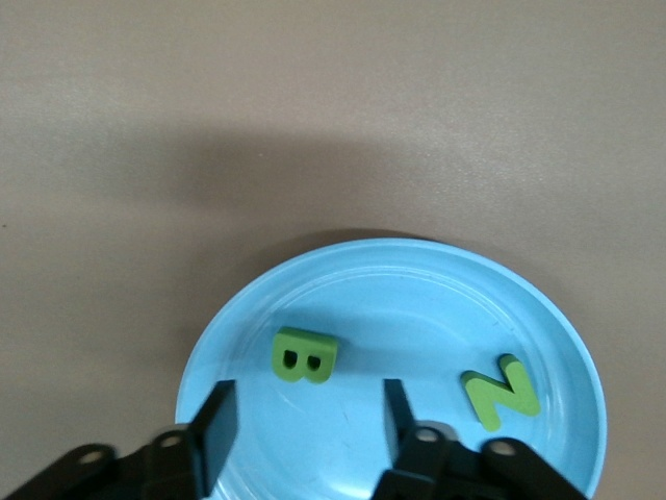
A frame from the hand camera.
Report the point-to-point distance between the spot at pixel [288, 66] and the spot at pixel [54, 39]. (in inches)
About 4.2 inches.
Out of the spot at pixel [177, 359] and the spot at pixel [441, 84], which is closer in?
The spot at pixel [441, 84].
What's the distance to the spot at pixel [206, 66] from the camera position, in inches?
About 7.0 inches.
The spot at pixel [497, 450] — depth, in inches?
About 4.1 inches.
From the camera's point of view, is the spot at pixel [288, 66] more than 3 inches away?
Yes.
